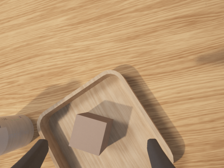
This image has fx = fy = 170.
Prompt: am i left of the cube
A: Yes
B: No
Response: B

Prompt: If the hand keeps moving straight where it points, how far until the fingertips are level with the cube?
A: 12 centimetres
B: 19 centimetres
Response: A

